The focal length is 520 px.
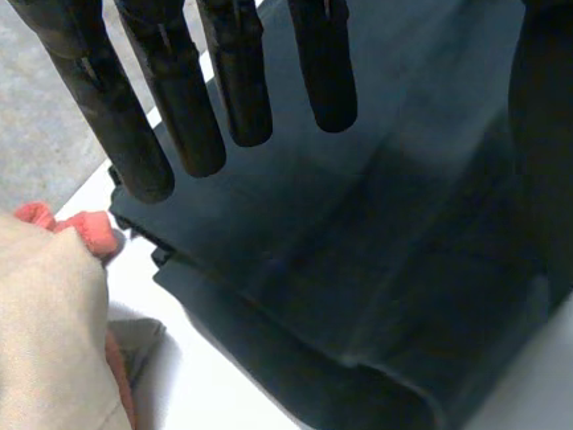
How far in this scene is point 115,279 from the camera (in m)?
0.346

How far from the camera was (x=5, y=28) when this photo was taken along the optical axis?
0.627 m

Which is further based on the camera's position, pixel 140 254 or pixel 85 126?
pixel 85 126

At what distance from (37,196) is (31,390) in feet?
1.824

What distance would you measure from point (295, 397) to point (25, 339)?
3.56 inches

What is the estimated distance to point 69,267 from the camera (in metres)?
0.184

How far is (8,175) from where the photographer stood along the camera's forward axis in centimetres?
64.8

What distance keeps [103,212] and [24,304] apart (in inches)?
8.41

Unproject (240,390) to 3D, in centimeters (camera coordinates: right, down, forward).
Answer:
(-1.8, 6.7, 19.6)

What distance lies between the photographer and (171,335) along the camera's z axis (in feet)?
0.815

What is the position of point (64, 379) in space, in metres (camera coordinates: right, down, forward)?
(-0.072, 0.053, 0.169)

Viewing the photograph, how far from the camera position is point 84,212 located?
384 millimetres

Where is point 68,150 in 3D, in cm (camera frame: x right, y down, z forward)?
(-27.5, -8.1, 67.5)

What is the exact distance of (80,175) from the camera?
685mm

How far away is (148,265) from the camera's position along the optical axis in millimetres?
329

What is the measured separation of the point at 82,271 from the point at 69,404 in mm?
44

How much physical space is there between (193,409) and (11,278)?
0.272 ft

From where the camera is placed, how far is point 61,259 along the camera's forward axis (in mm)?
186

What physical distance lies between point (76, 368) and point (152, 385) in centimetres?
6.2
